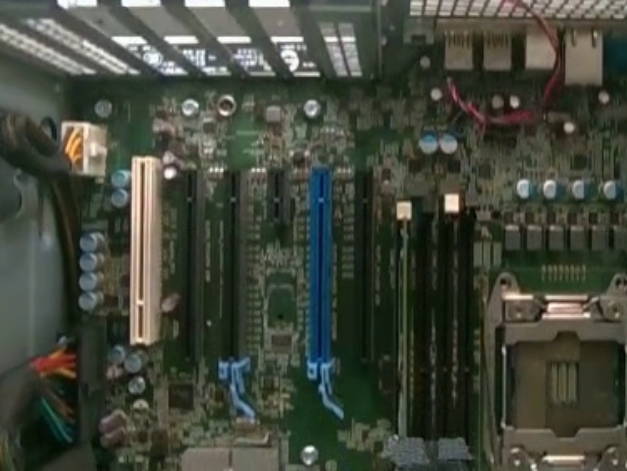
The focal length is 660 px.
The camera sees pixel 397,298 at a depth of 31.5 centimetres.
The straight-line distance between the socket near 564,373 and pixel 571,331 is 2.1 centimetres.
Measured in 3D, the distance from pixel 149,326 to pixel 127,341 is 1.9 centimetres.
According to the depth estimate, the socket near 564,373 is 30.6 centimetres from the camera.
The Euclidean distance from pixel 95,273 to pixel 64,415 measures 6.6 centimetres.
